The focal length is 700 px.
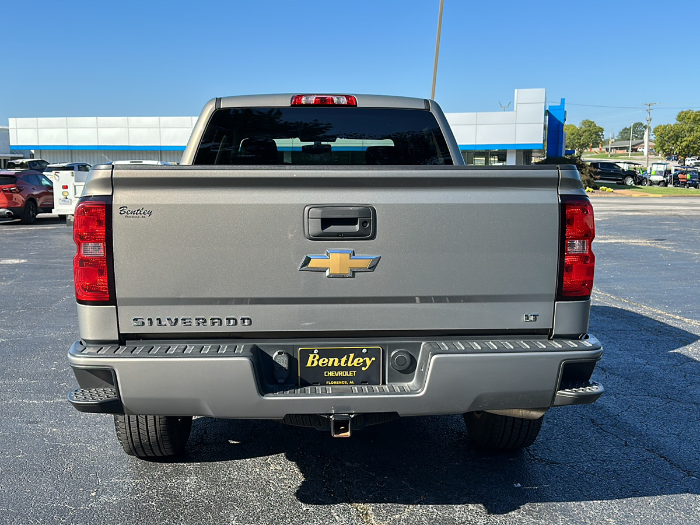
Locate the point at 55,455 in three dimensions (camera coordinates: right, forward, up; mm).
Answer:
(-1751, 4156, -1145)

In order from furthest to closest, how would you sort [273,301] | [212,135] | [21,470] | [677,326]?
[677,326] > [212,135] > [21,470] > [273,301]

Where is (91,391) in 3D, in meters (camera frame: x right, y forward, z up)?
(-1.17, 3.17, -0.58)

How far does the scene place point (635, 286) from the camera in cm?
1033

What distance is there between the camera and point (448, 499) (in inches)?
143

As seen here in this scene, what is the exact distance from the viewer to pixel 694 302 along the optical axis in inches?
355

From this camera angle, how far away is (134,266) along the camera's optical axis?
303 centimetres

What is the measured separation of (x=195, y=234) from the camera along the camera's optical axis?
3.03 m

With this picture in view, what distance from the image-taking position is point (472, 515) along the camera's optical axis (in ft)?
11.3

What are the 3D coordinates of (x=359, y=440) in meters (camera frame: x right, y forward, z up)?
(0.06, 4.46, -1.13)

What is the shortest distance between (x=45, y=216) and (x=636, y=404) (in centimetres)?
2496

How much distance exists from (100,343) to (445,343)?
60.9 inches

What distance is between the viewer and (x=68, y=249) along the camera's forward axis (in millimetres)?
14890

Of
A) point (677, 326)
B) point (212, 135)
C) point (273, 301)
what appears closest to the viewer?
point (273, 301)

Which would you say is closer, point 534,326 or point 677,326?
point 534,326

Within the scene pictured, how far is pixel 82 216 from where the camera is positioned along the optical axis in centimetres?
299

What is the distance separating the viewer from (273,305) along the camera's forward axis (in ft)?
10.1

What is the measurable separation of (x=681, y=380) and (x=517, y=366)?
332 centimetres

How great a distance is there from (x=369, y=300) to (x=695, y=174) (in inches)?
2520

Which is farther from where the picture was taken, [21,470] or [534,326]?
[21,470]

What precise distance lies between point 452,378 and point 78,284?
1697mm

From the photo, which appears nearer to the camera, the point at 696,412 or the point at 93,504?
the point at 93,504

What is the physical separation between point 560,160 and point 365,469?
39.0 meters
